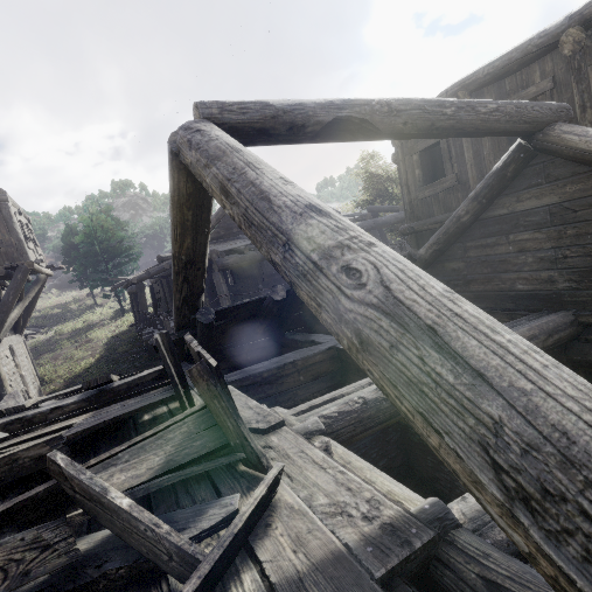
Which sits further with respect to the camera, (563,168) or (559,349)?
(559,349)

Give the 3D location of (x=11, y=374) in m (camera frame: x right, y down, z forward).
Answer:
(-11.56, 3.15, 14.93)

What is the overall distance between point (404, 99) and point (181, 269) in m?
3.40

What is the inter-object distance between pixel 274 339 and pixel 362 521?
6.12 meters

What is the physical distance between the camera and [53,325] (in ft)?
110

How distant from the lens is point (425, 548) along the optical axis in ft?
5.83

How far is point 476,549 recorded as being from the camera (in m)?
1.78

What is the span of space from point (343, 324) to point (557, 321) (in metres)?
4.78

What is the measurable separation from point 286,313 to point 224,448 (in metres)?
4.32

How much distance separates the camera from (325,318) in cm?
156

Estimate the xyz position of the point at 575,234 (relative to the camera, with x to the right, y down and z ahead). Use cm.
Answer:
(370, -83, 504)

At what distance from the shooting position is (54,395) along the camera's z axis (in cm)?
753

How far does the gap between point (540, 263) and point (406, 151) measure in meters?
6.06

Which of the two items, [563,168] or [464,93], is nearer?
[563,168]

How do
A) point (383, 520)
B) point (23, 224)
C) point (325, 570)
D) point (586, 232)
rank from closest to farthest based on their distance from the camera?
point (325, 570) → point (383, 520) → point (586, 232) → point (23, 224)

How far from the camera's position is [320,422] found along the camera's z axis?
3314 millimetres

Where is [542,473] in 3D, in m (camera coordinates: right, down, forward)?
(0.56, 0.40, 0.88)

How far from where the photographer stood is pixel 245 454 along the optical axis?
8.64 ft

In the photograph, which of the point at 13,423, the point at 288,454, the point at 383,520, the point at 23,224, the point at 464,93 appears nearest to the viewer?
the point at 383,520

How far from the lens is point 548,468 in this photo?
0.87 metres

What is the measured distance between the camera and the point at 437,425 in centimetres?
109

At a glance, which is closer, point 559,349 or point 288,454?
point 288,454

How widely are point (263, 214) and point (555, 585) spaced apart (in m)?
1.71
